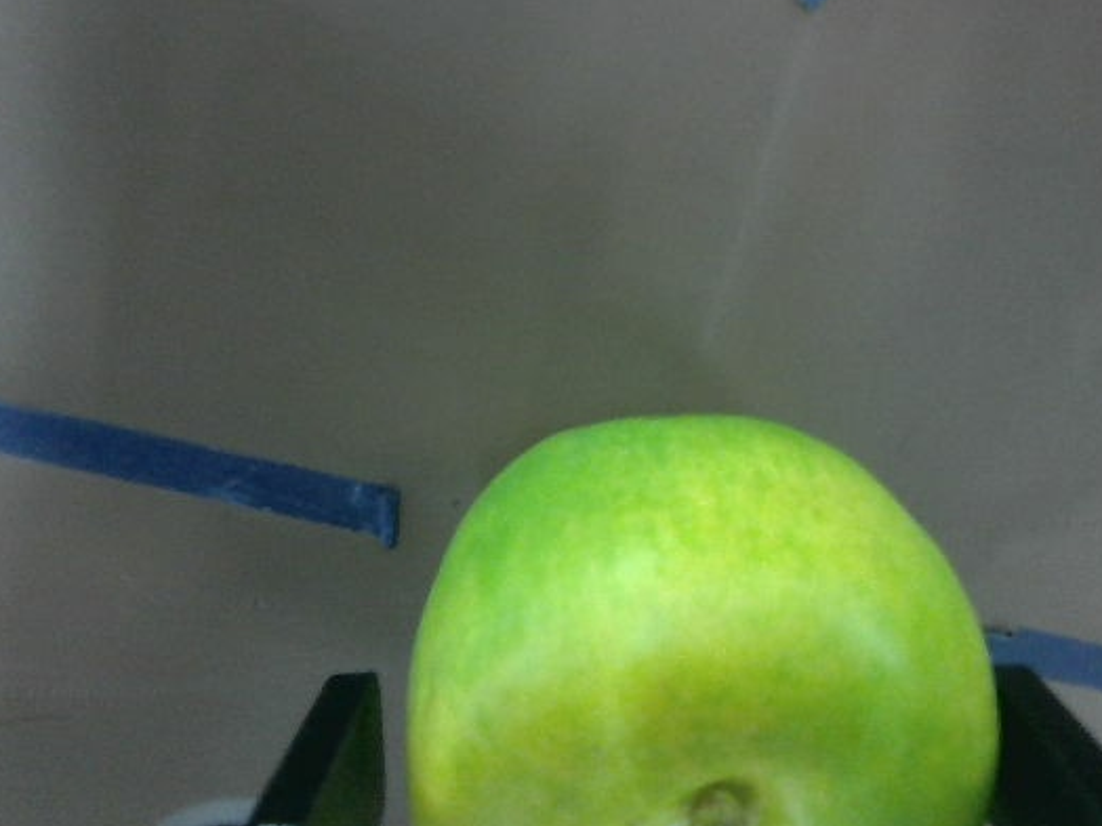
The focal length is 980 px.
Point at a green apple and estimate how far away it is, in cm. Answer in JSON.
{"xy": [697, 635], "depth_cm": 12.2}
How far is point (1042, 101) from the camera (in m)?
0.151
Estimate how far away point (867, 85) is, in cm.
15.0
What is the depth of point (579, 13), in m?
0.145
